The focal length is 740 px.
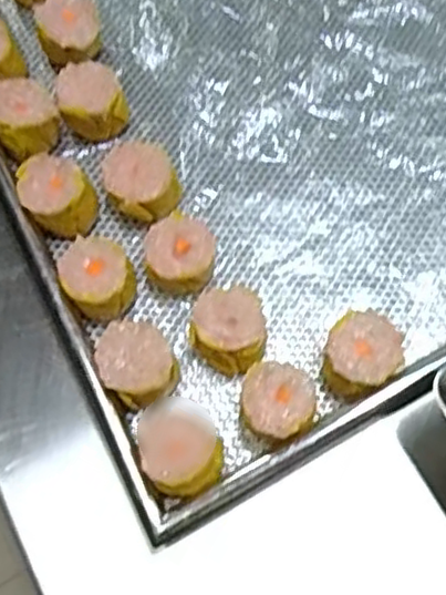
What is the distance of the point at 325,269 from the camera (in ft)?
1.309

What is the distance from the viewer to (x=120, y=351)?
357mm

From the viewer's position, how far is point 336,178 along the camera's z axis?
0.417m

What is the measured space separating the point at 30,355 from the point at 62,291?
44mm

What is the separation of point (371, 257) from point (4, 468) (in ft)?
0.700

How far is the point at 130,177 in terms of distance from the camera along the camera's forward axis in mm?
391

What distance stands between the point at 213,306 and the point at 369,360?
0.081 metres

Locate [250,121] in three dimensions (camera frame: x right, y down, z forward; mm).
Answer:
(16, -103, 429)

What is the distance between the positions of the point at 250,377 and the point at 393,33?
242 mm

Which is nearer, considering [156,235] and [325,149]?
[156,235]

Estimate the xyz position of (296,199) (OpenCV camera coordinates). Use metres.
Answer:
(0.041, -0.055, 0.415)

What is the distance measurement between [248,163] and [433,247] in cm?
11.5

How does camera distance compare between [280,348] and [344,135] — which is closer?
[280,348]

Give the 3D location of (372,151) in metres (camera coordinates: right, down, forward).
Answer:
(0.087, -0.085, 0.421)

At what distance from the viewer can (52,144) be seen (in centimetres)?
42.6

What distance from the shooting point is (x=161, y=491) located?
1.138 ft

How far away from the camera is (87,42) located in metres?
0.428

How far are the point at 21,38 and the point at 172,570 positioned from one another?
329 mm

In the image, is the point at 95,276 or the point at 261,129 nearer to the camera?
the point at 95,276

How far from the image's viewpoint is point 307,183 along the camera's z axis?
0.418m

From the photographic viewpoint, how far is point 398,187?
412mm
